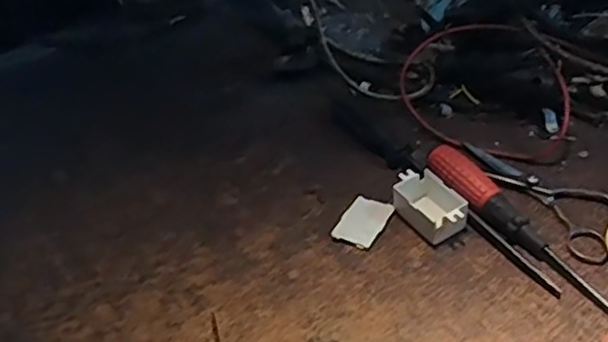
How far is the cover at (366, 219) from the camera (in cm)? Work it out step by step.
Opposite edges: (331, 236), (394, 207)
Actual size ≈ 4.5 cm
Apparent size = √((394 - 331)² + (236 - 207)²) = 69 px
Focal length ≈ 670 px
Distance from the camera = focal length × actual size / apparent size = 670 × 4.5 / 69 = 43.7 cm
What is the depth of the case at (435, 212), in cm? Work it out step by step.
Opposite edges: (400, 177), (461, 231)
Actual size ≈ 5.2 cm
Apparent size = √((461 - 400)² + (231 - 177)²) = 81 px
Distance from the camera = focal length × actual size / apparent size = 670 × 5.2 / 81 = 43.0 cm
